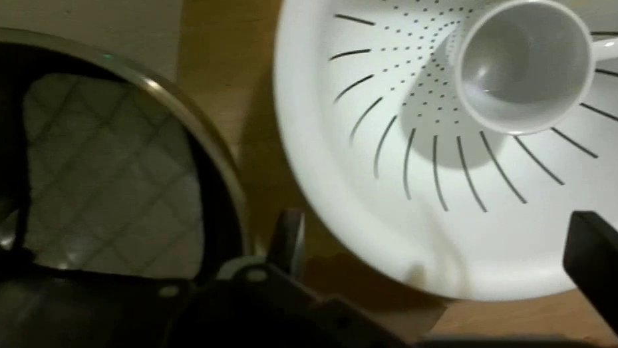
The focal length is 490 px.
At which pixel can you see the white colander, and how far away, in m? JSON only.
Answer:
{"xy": [309, 102], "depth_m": 0.253}

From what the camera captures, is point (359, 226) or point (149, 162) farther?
point (149, 162)

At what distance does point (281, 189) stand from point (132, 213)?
0.123m

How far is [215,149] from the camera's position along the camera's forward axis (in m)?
0.276

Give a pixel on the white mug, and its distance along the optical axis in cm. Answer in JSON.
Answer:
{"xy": [523, 62], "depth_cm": 36.7}

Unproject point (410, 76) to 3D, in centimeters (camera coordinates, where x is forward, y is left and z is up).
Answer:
(38.8, -8.2, 7.9)

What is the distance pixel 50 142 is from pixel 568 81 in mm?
366

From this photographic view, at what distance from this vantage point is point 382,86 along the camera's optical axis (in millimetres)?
383

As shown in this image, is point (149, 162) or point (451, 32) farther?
point (451, 32)

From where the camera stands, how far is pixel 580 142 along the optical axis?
1.140 ft

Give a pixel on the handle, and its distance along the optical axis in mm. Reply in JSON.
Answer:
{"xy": [617, 49], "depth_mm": 303}

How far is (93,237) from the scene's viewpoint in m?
0.383

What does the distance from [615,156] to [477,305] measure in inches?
8.70

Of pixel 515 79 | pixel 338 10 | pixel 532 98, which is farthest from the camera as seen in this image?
pixel 515 79

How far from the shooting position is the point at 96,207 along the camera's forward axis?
37.6 centimetres

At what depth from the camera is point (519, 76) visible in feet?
1.217

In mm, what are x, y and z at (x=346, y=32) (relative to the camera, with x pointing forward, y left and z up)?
(348, -27, 101)

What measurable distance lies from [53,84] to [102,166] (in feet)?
0.214

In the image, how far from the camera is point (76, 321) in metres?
0.367

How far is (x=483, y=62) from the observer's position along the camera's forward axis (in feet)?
1.229
